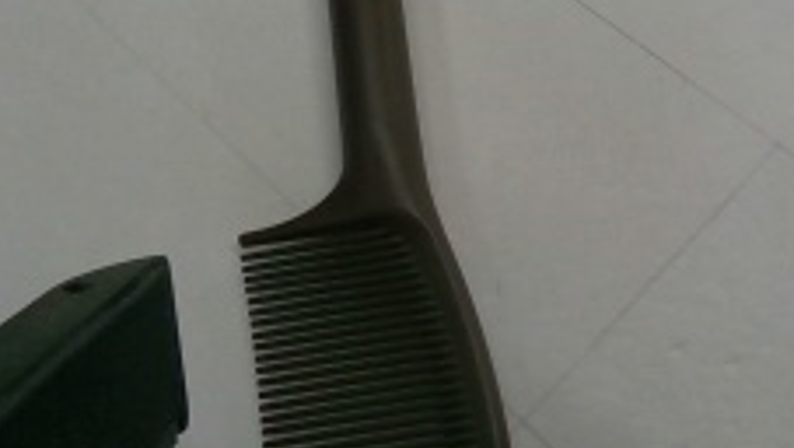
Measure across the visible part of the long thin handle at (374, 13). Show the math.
Real span ~ 1.8 cm
Edges: (333, 18), (402, 11)
Apparent span = sqrt((402 - 333)**2 + (18 - 11)**2) = 69 px
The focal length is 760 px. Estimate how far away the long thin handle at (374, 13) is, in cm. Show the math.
Depth = focal length * real span / apparent span = 760 * 1.8 / 69 = 19.8 cm
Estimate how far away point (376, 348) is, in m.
0.17
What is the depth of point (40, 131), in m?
0.20
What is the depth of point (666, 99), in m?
0.19
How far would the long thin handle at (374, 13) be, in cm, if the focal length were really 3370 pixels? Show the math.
Depth = focal length * real span / apparent span = 3370 * 1.8 / 69 = 87.9 cm
